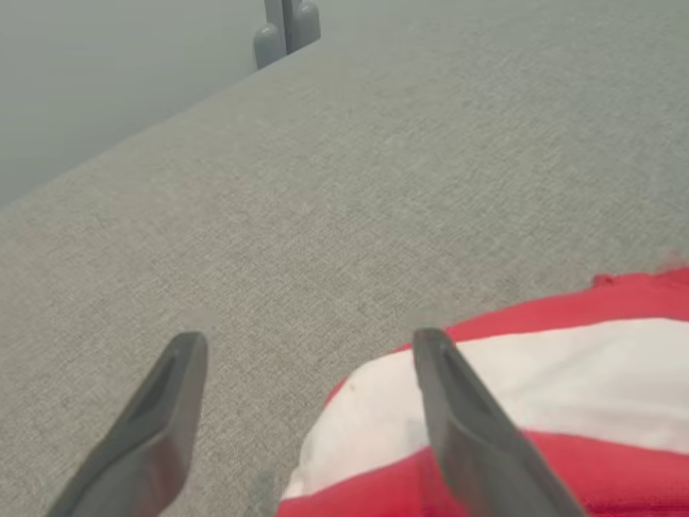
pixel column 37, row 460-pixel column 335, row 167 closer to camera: pixel column 37, row 460
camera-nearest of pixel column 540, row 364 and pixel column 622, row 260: pixel column 540, row 364
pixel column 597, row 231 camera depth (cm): 22.8
